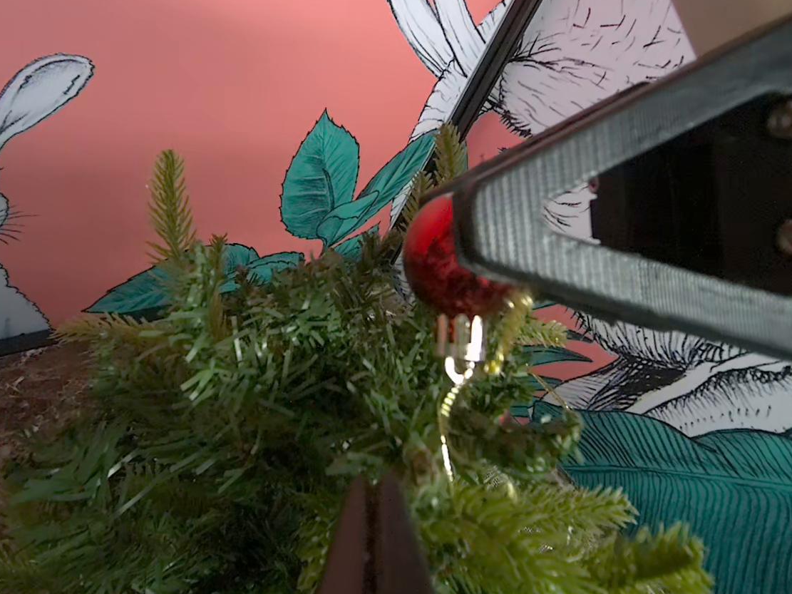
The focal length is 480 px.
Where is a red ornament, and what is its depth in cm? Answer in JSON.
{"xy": [458, 292], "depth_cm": 10.2}
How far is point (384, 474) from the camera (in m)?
0.091
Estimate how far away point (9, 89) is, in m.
0.395
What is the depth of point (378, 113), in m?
0.731
